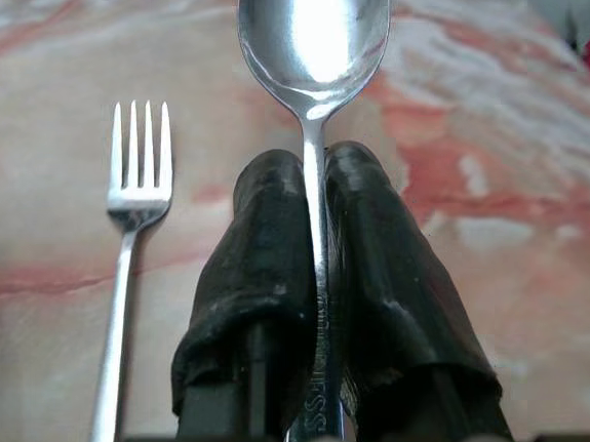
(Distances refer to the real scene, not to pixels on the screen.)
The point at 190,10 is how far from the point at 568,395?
10.5 inches
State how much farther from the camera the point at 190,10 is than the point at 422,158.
2.3 inches
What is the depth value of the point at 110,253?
5.7 inches
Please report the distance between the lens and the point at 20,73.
7.8 inches
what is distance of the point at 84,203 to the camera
6.1 inches
